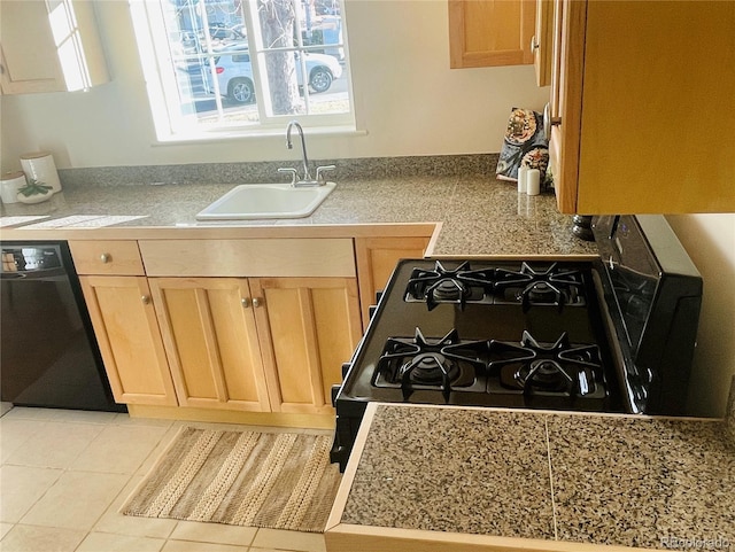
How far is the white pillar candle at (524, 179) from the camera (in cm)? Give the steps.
Edges: (524, 166), (520, 193)
Real size ≈ 10.6 cm
Size in pixels = √((524 - 520)² + (193 - 166)²) = 27 px
Focal length ≈ 630 px
Distance from the camera = focal length × real size / size in pixels = 630 × 10.6 / 27 = 247.3 cm
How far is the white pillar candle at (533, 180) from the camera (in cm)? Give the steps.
Edges: (533, 168), (533, 196)
Real size ≈ 10.3 cm
Size in pixels = 196 - 168 = 28 px
Distance from the camera = focal length × real size / size in pixels = 630 × 10.3 / 28 = 231.8 cm
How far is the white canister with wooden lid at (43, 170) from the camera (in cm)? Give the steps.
Edges: (21, 156), (61, 190)
Real size ≈ 24.7 cm
Size in pixels = √((61 - 21)² + (190 - 156)²) = 52 px
Distance from the camera = focal length × real size / size in pixels = 630 × 24.7 / 52 = 299.2 cm
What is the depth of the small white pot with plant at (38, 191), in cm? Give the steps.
Edges: (17, 192), (55, 192)
Real size ≈ 17.3 cm
Size in pixels = 55 - 17 = 38 px
Distance from the camera = focal length × real size / size in pixels = 630 × 17.3 / 38 = 286.8 cm
